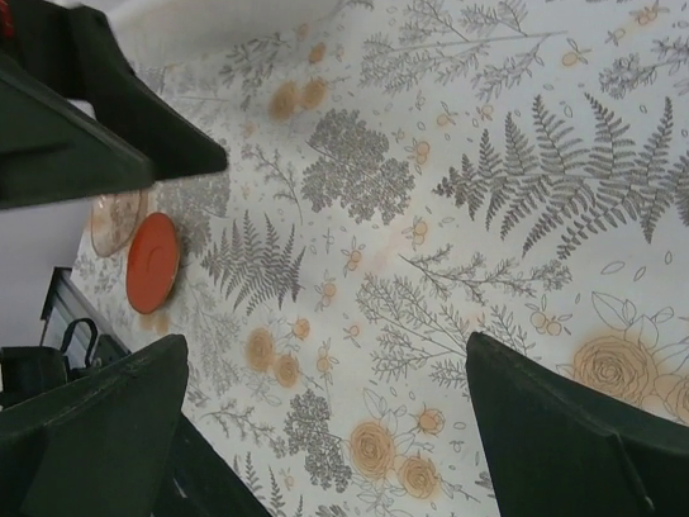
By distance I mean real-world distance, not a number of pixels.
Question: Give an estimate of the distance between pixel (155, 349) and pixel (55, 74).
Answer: ~20.7 cm

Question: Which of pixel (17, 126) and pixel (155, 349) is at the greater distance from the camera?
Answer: pixel (17, 126)

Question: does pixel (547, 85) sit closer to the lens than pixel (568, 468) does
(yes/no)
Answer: no

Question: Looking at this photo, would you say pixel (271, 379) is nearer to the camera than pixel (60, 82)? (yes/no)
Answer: no

